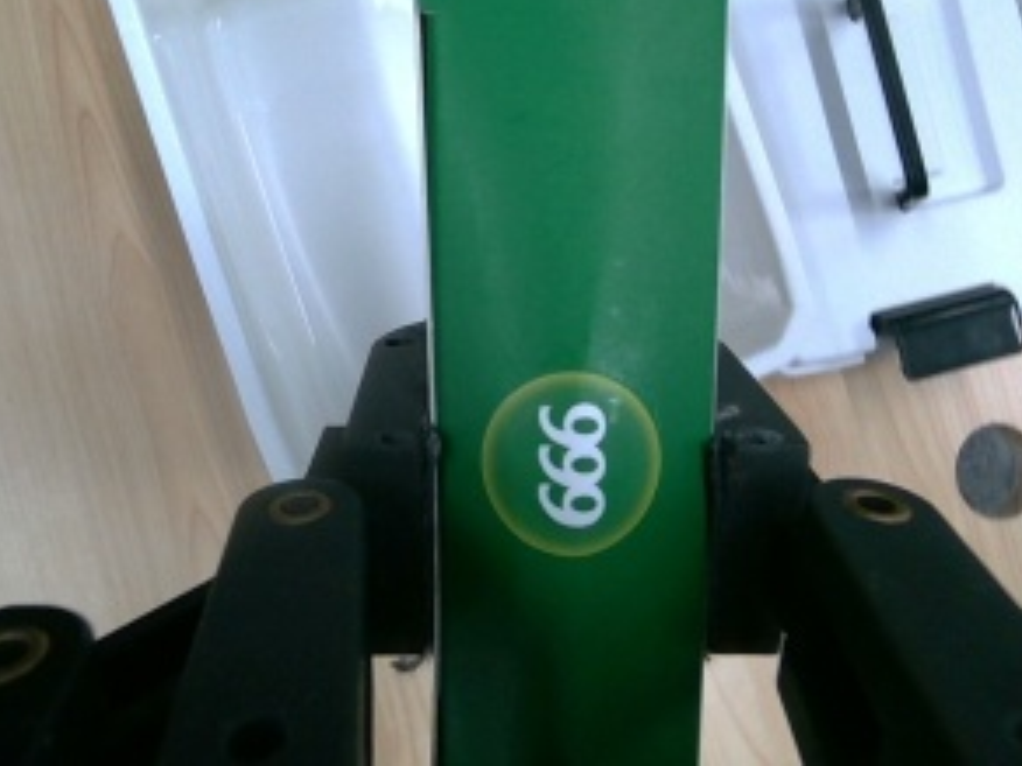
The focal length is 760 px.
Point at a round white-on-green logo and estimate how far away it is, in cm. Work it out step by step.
Location: (572, 431)
Edge pixels: (572, 372), (572, 554)
Size in the image = 554 - 372 = 182 px
Real size ~ 1.9 cm
Distance from the camera = focal length * real size / size in the image = 760 * 1.9 / 182 = 7.9 cm
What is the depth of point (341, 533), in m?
0.069
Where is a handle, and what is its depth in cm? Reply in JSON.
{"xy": [866, 8], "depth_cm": 32.5}
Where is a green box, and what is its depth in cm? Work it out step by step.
Location: (572, 26)
Edge pixels: (435, 353), (712, 353)
Size in the image = 712 - 435 = 277 px
Real size ~ 2.8 cm
Distance from the camera = focal length * real size / size in the image = 760 * 2.8 / 277 = 7.7 cm
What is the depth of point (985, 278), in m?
0.363
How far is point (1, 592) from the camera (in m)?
0.326
